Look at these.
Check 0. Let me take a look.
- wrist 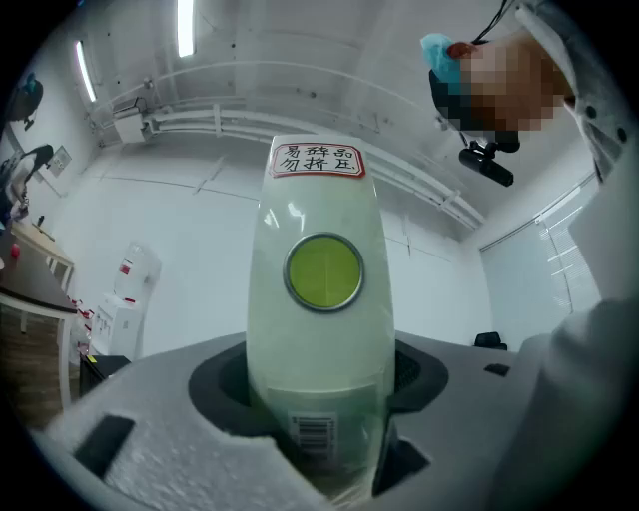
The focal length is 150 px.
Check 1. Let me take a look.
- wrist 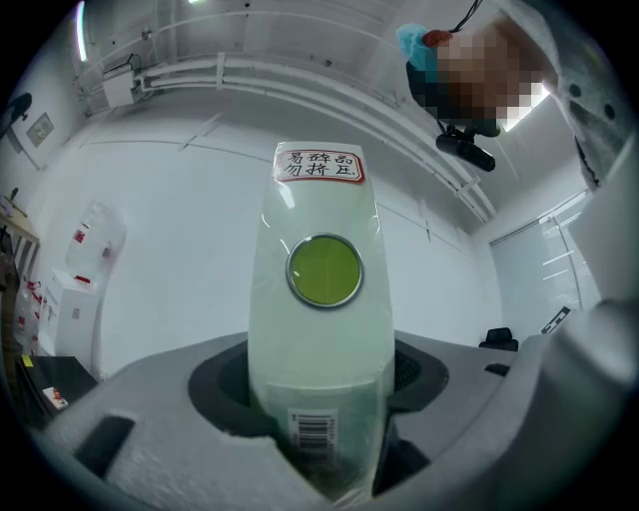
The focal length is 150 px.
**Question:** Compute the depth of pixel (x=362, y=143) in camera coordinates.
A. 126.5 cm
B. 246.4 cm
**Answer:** A

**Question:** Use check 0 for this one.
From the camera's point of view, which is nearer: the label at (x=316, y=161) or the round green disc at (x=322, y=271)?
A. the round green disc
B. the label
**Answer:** A

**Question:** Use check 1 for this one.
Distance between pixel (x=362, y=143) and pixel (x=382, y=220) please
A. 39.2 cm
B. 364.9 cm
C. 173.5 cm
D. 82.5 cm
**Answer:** D

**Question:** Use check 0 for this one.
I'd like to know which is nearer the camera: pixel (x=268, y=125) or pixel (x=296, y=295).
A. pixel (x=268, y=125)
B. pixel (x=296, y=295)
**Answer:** B

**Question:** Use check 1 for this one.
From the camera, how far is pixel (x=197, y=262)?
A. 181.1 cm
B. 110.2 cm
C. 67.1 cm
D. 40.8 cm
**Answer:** C

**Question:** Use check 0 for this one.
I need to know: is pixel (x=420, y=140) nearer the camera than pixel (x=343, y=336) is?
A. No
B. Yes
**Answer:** A

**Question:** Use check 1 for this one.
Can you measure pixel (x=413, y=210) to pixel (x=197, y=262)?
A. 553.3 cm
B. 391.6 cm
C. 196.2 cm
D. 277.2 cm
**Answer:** C

